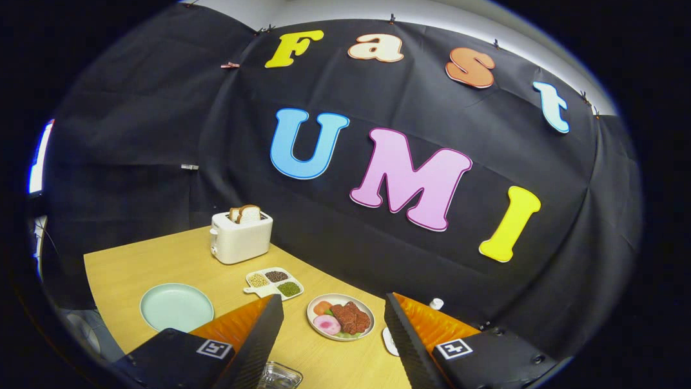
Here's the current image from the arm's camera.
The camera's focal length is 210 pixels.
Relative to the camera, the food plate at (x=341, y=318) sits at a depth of 47.6 centimeters.
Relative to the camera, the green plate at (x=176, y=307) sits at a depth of 31.7 centimeters.
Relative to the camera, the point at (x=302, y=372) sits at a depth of 27.4 centimeters.
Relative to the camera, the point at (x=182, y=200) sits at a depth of 80.7 centimeters.
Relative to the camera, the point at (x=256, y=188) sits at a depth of 80.8 centimeters.
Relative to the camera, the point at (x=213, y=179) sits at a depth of 83.5 centimeters.
